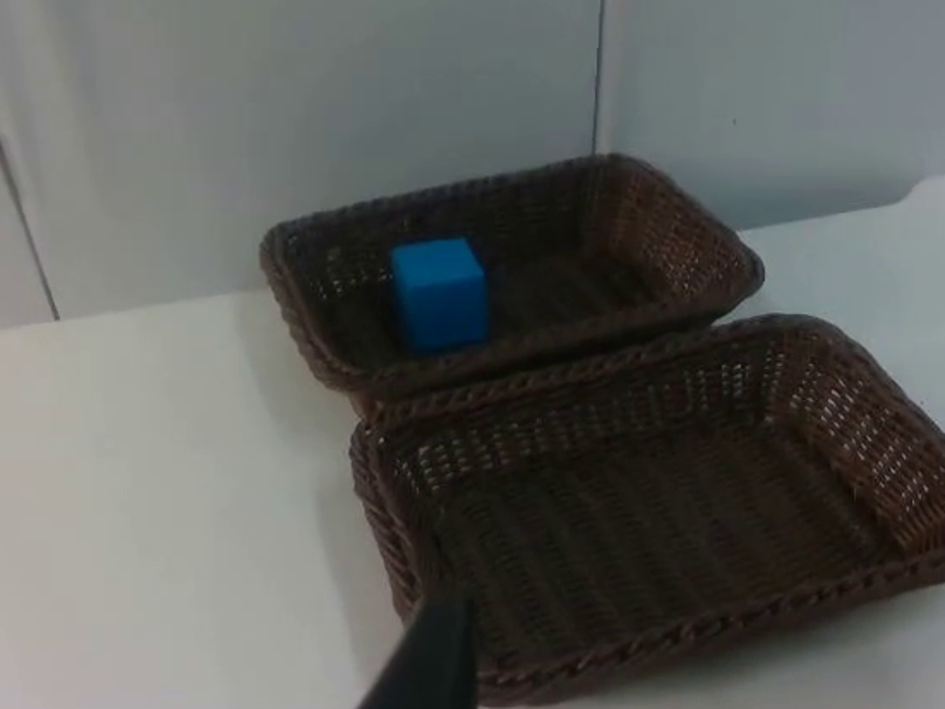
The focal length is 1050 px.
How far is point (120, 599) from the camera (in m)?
0.552
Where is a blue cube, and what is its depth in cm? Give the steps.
Location: (439, 294)
Edge pixels: (394, 303), (485, 288)
Size in pixels = sqrt((485 - 394)^2 + (303 - 288)^2) = 92 px
Physical size ≈ 5.9 cm
Distance from the camera = focal length * physical size / size in pixels = 1050 * 5.9 / 92 = 67.3 cm
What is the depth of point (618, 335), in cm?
61.3
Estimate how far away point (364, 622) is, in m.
0.538
